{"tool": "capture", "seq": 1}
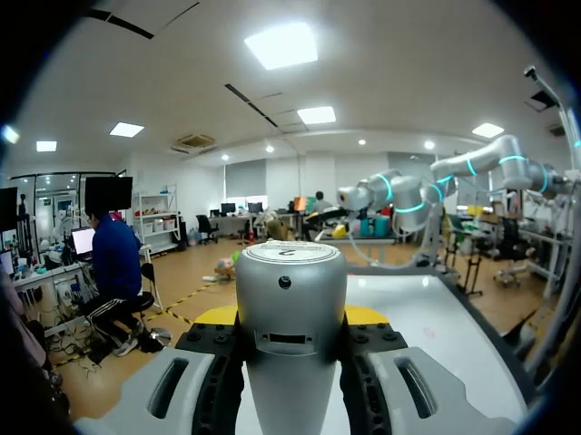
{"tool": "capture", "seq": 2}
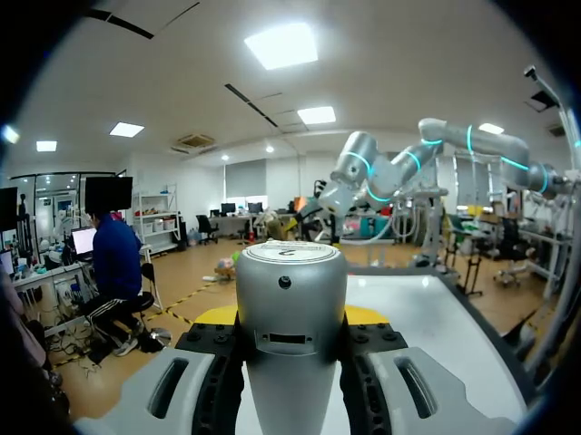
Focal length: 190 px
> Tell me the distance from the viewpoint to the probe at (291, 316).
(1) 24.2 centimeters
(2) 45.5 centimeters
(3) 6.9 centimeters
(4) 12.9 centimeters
3
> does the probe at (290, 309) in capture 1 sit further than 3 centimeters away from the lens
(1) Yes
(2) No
1
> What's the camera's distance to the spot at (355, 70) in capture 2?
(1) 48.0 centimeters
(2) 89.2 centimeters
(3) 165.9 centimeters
3
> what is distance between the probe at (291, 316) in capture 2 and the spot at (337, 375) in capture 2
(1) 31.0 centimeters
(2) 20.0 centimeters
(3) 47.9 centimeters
1
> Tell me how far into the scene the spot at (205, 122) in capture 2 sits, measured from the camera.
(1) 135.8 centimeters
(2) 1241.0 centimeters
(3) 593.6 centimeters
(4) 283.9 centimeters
4
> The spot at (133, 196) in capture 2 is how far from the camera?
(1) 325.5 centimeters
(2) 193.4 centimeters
1
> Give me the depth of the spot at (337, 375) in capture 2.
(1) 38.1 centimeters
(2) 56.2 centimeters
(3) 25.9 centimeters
3
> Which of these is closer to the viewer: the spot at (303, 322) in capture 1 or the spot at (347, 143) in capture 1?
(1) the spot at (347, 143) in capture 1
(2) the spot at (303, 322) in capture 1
2
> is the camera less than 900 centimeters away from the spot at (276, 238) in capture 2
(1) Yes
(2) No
1
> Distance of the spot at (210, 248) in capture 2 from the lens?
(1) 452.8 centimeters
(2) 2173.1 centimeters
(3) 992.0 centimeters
1
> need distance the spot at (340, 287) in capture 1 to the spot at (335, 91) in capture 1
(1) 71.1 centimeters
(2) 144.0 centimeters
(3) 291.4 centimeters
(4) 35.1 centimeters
3
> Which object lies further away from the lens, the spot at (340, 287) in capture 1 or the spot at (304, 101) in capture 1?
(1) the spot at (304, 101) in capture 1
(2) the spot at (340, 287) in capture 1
1
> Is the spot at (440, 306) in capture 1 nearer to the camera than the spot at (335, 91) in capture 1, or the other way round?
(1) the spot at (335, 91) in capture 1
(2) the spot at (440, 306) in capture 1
2
